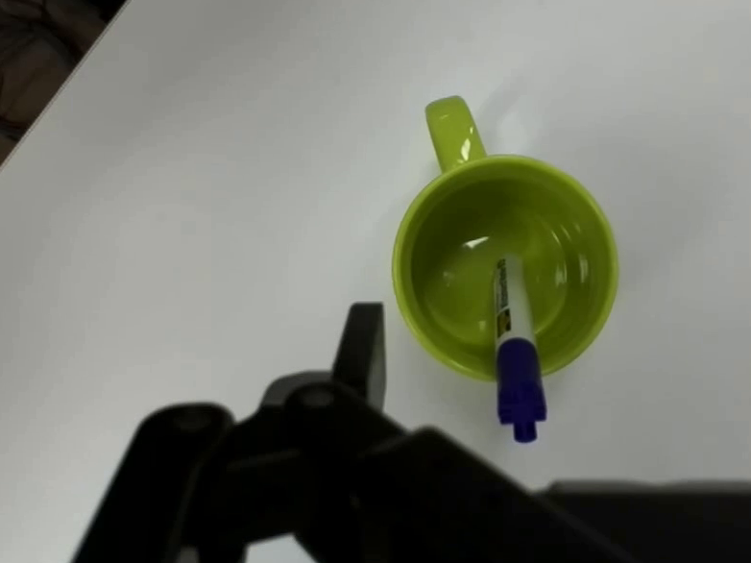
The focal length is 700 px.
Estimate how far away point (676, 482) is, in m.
0.351
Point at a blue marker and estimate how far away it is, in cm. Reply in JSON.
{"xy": [520, 386], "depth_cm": 23.1}
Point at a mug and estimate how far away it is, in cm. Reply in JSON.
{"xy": [503, 207], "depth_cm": 33.7}
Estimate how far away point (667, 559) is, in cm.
8.4
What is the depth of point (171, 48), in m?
0.373
